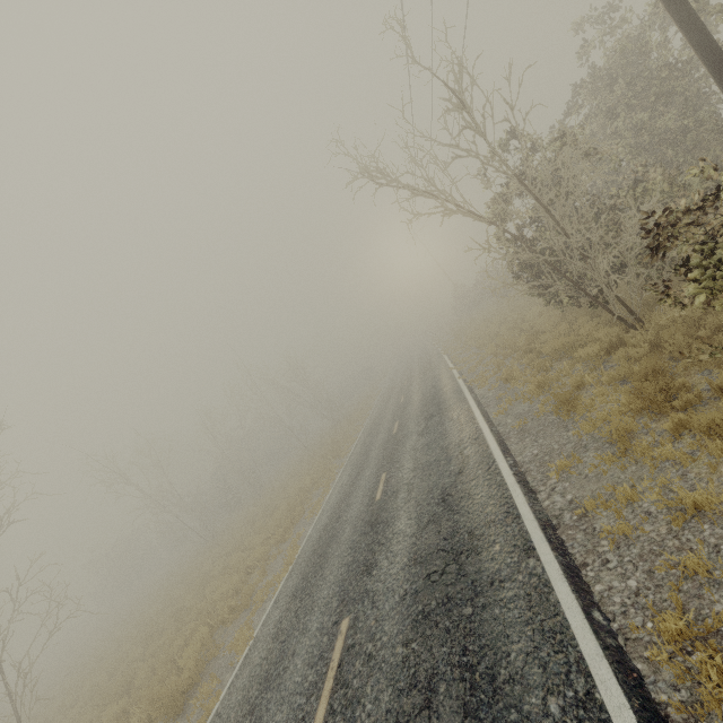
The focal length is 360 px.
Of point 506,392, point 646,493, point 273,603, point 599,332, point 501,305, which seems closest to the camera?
point 646,493

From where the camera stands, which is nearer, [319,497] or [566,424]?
[566,424]

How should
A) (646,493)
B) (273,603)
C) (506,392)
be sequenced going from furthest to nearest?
(506,392), (273,603), (646,493)

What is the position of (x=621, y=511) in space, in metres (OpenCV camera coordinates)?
(3.33, 1.91, 4.62)

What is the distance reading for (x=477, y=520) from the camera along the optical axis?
625 centimetres

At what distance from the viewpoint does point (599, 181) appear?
1362cm

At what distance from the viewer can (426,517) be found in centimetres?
749

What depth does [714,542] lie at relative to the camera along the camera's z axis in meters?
3.56

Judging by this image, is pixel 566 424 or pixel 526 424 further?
pixel 526 424

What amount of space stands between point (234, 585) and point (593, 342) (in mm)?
14521

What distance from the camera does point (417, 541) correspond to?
6.93 m

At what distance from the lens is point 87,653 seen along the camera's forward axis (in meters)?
25.0

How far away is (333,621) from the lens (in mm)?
6559

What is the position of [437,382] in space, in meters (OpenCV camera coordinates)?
(4.09, 1.12, 19.39)

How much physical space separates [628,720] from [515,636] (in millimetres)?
1255

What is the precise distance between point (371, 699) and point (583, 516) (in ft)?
11.9

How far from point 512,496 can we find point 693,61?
13.9 meters

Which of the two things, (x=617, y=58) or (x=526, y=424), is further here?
(x=617, y=58)

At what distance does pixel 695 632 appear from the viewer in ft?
9.93

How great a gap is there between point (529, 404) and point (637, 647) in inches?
258

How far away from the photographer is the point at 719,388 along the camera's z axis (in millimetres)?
4977
